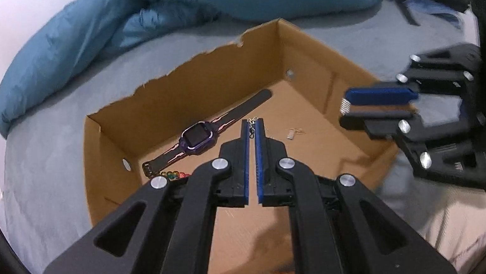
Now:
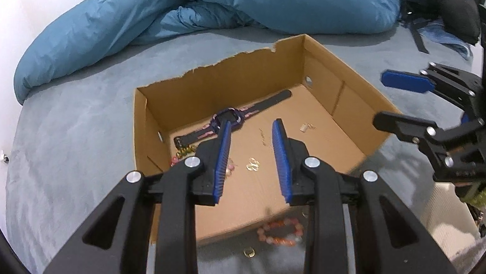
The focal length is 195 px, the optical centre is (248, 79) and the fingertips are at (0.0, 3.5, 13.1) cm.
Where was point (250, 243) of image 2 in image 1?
out of view
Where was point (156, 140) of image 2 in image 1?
[119, 172]
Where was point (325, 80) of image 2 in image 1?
[310, 71]
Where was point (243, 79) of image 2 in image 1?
[207, 86]
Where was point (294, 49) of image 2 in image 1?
[267, 38]
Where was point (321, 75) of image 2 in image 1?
[304, 66]
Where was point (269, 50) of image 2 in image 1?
[235, 45]
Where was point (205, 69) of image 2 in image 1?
[159, 81]
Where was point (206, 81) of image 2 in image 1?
[165, 94]
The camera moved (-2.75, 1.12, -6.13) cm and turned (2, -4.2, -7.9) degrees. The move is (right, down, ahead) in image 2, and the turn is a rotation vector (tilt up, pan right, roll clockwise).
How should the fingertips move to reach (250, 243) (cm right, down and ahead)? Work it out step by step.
Same point in image 1: out of view, so can't triangulate
Estimated depth ≈ 17.9 cm
Right of the camera ≈ 0.2 cm
Down from the camera ≈ 20.4 cm
From the fingertips = (right, down, depth) − fingertips = (0.2, 20.4, 17.9) − (0.0, 3.5, 13.1) = (0.2, 16.9, 4.8) cm
Is that point where the fingertips would close? no
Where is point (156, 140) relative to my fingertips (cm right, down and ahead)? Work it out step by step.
Same point in image 1: (119, 172)
Lens distortion: too large to triangulate
Estimated depth ≈ 25.4 cm
Right of the camera ≈ -13.6 cm
Down from the camera ≈ 9.0 cm
From the fingertips = (right, down, depth) − fingertips = (-13.6, 9.0, 25.4) − (0.0, 3.5, 13.1) = (-13.6, 5.5, 12.3) cm
Is that point where the fingertips would close? no
